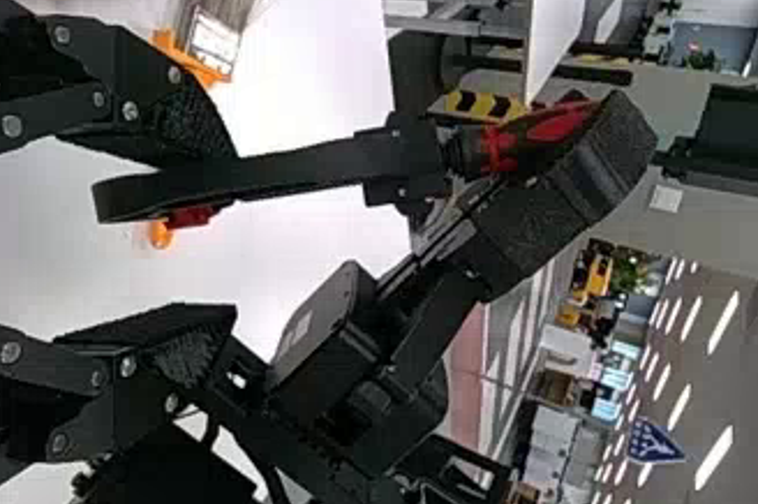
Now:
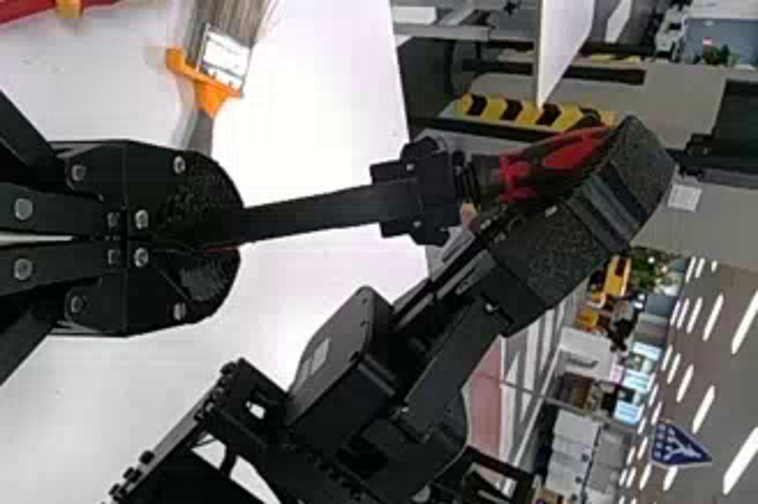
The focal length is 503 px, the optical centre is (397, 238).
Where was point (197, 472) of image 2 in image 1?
[178, 444]
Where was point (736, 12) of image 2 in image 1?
[723, 18]
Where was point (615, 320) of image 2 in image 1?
[596, 318]
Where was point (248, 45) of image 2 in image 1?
[238, 29]
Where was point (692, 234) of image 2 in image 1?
[671, 235]
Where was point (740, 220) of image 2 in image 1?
[720, 223]
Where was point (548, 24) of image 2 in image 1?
[539, 22]
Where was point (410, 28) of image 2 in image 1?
[401, 22]
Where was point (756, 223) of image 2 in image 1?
[735, 226]
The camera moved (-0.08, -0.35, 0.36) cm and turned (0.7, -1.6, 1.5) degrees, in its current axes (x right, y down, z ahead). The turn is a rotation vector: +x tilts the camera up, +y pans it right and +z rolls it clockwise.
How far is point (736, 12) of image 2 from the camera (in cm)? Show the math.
Match in image 1: (723, 18)
Lens distortion: small
With the camera's turn undone = (723, 18) rotated by (-0.7, 1.6, -1.5) degrees = (736, 13)
Parallax in y = 13 - 12 = 1 px, too small to triangulate
Depth by eye ≈ 1068.6 cm
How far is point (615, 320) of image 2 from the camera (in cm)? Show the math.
Match in image 1: (596, 318)
Lens distortion: small
With the camera's turn undone = (596, 318) rotated by (-0.7, 1.6, -1.5) degrees = (615, 320)
Parallax in x = 615 - 615 = 0 px, too small to triangulate
Depth by eye ≈ 960.0 cm
